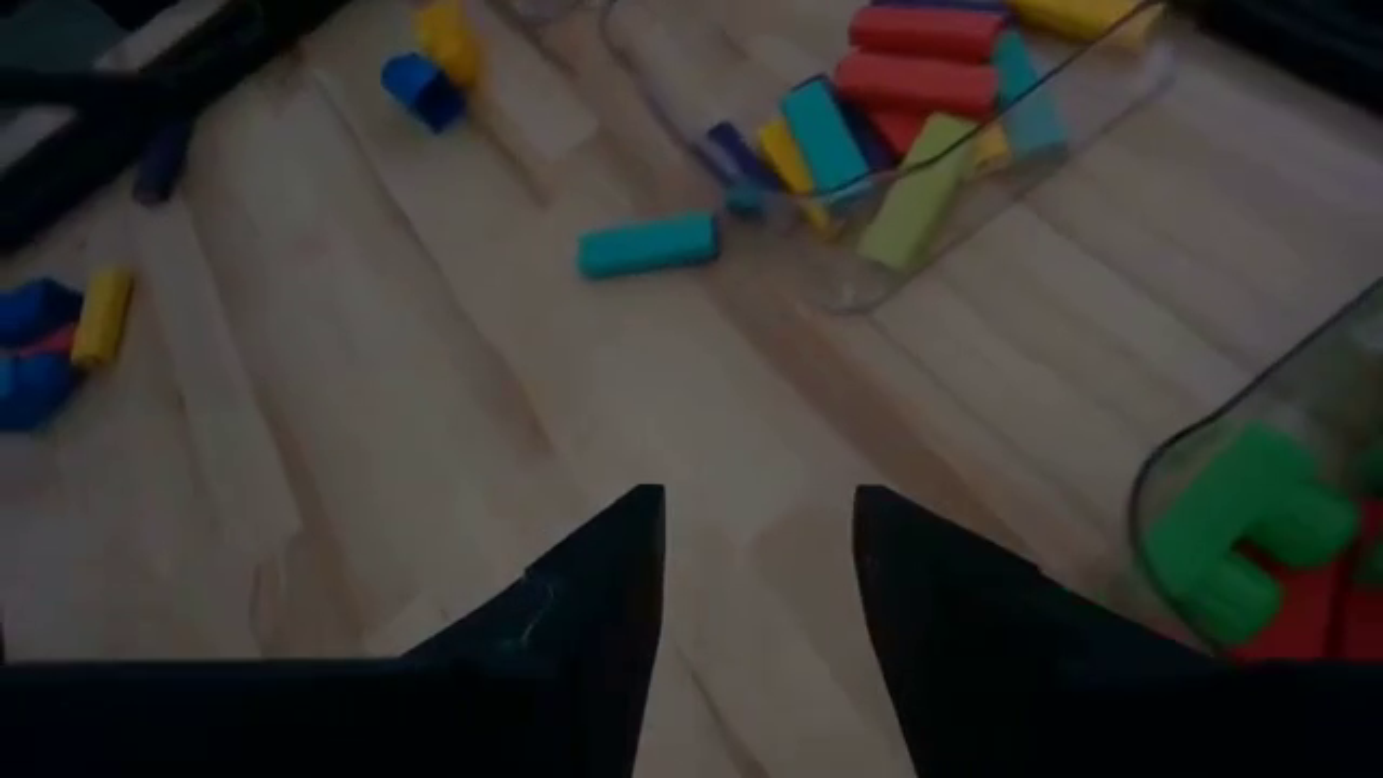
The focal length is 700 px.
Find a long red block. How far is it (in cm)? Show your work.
Position in the image: (910, 85)
Edges: (834, 77), (995, 94)
Size in pixels = sqrt((995 - 834)^2 + (94 - 77)^2) = 162 px
Physical size: about 7.9 cm
Distance from the camera = focal length * physical size / size in pixels = 700 * 7.9 / 162 = 34.1 cm
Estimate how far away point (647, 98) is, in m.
0.44
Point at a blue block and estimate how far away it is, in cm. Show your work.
Position in the image: (645, 247)
Edges: (578, 255), (717, 235)
Size in pixels = sqrt((717 - 578)^2 + (255 - 235)^2) = 140 px
Physical size: about 7.8 cm
Distance from the camera = focal length * physical size / size in pixels = 700 * 7.8 / 140 = 39.0 cm
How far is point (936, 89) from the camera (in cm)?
33.7
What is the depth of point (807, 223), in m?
0.37
